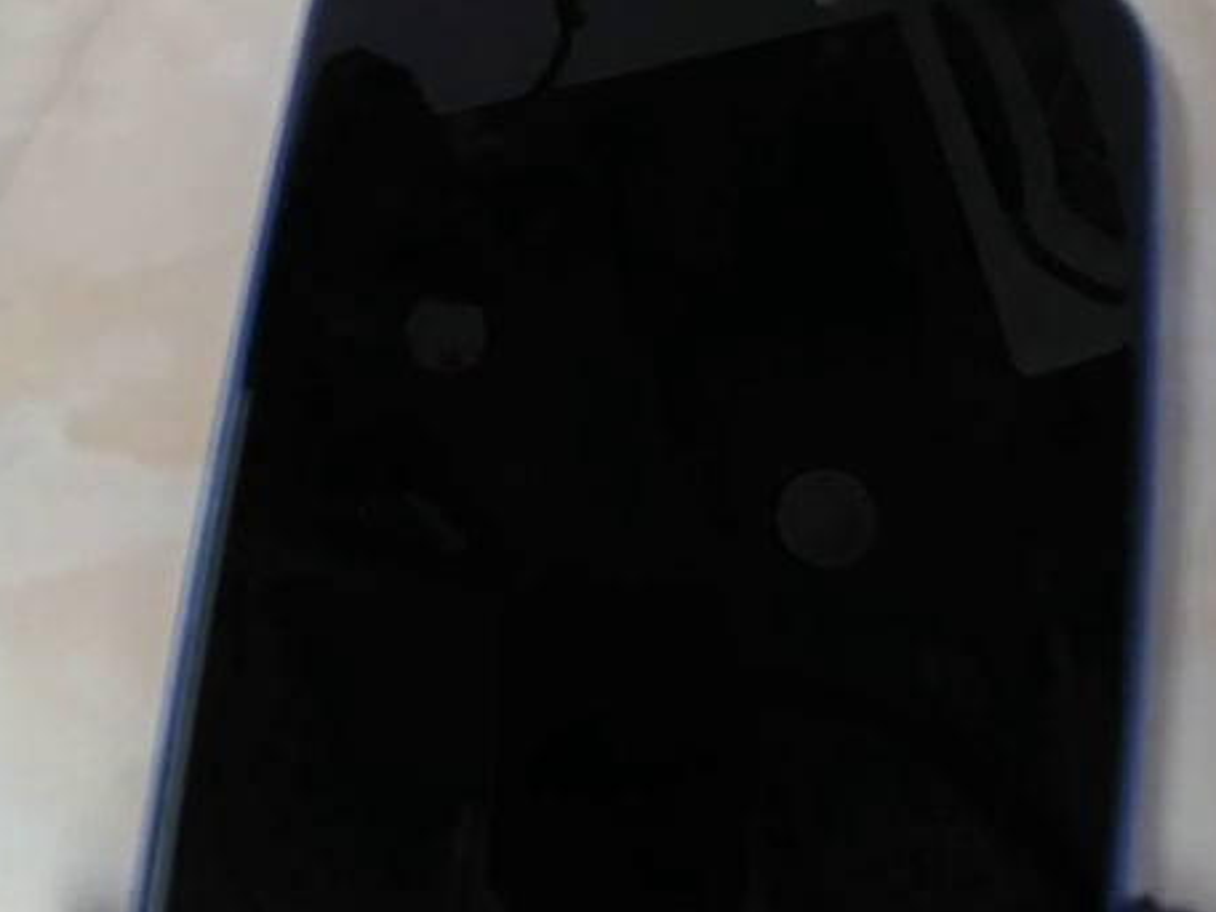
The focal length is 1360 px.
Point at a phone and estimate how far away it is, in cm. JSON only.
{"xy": [678, 521], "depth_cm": 10.0}
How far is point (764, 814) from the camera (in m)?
0.09
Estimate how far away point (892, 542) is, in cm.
10.0
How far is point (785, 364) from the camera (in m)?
0.10
